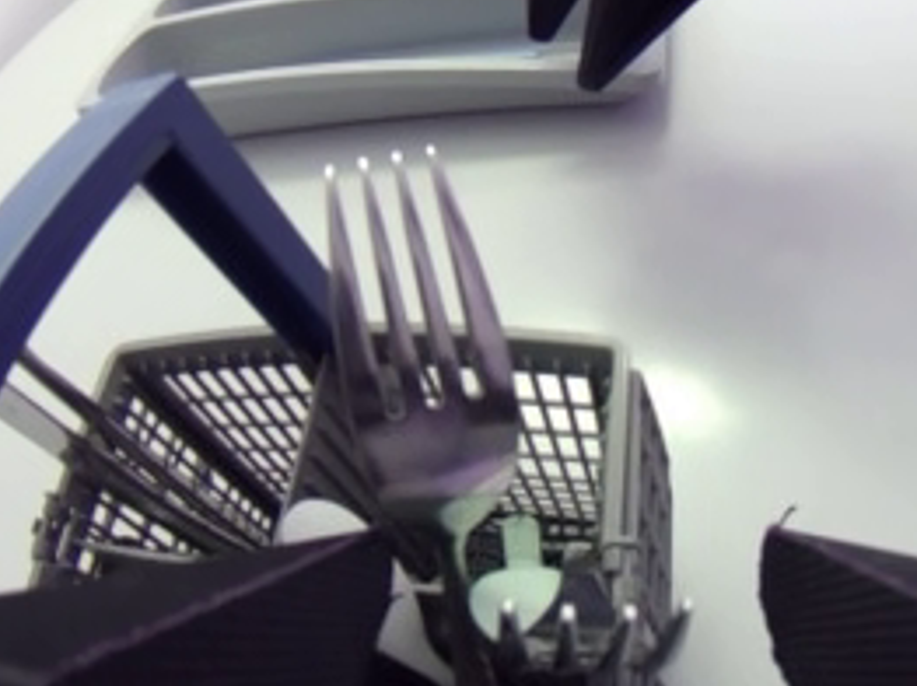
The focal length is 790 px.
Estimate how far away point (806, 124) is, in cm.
38.2
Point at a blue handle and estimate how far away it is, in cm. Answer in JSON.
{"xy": [152, 141], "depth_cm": 11.1}
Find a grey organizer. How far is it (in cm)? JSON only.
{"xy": [344, 15], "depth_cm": 44.1}
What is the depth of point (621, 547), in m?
0.150
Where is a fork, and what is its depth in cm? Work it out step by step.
Pixel: (439, 432)
Edge pixels: (376, 496), (514, 456)
Size in pixels = √((514 - 376)² + (496 - 456)²) = 144 px
True size ≈ 2.3 cm
Distance = focal length × true size / size in pixels = 790 × 2.3 / 144 = 12.6 cm
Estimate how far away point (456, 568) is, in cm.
14.7
